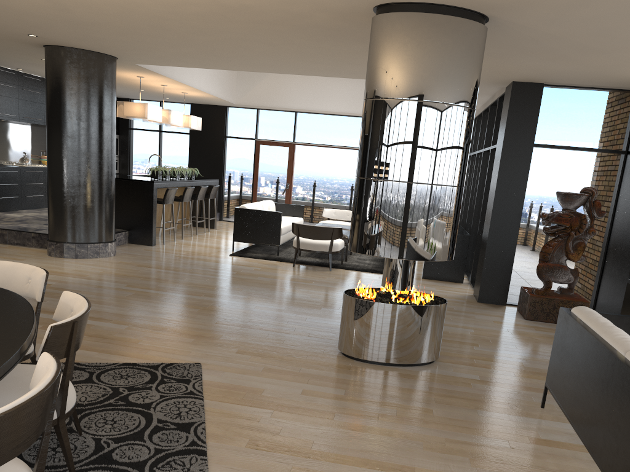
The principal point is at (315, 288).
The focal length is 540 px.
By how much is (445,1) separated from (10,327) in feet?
11.2

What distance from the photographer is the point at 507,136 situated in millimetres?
6608

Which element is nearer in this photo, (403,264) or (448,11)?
(448,11)

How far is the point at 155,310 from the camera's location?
5413 millimetres

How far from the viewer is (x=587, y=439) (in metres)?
2.96

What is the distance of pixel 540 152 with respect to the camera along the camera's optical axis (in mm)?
6691

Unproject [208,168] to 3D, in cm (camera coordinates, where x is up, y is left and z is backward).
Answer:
(292, 258, -1322)

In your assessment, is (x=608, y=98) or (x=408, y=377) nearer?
(x=408, y=377)

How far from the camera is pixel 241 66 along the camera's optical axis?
7199 mm

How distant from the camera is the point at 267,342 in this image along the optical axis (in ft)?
15.6

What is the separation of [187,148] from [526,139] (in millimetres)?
8965

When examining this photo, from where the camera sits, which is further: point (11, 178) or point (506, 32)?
point (11, 178)

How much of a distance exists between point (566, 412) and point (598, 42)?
10.1 ft

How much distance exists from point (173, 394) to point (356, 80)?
390 inches

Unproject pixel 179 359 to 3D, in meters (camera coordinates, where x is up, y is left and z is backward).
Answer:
(-0.55, 1.04, -4.19)

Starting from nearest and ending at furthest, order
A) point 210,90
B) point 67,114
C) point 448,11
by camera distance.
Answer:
point 448,11 < point 67,114 < point 210,90

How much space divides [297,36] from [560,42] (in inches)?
92.6

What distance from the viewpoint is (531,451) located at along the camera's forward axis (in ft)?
10.6

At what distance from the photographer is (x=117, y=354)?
13.7 ft

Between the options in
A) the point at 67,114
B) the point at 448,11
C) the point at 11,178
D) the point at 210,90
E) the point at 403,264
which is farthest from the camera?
the point at 210,90

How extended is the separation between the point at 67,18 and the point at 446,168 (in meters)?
4.02

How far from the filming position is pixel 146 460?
2.76 m

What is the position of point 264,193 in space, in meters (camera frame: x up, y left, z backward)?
(2.28, 1.23, -13.14)
